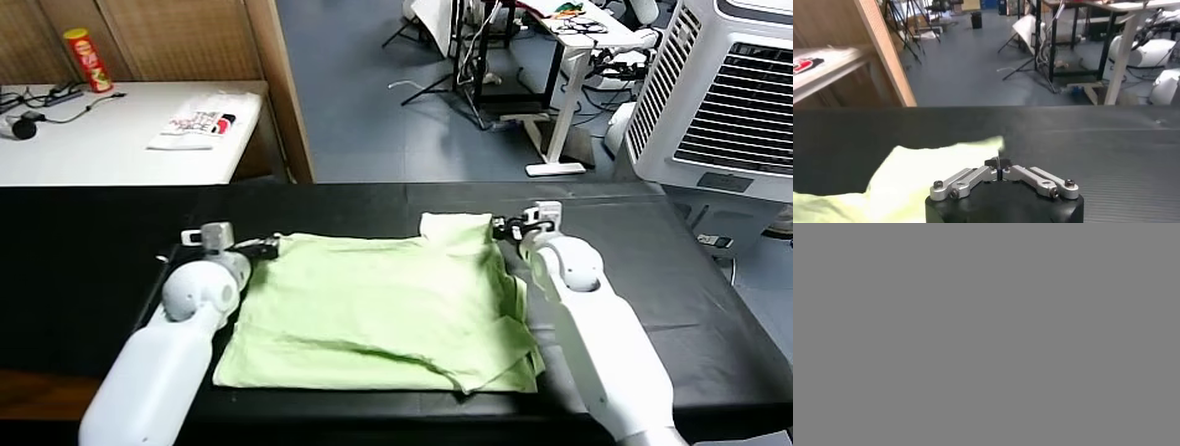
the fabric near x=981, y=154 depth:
0.28 metres
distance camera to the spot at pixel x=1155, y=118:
0.30 metres
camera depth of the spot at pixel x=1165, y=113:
0.31 metres
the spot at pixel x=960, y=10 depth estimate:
6.75 metres
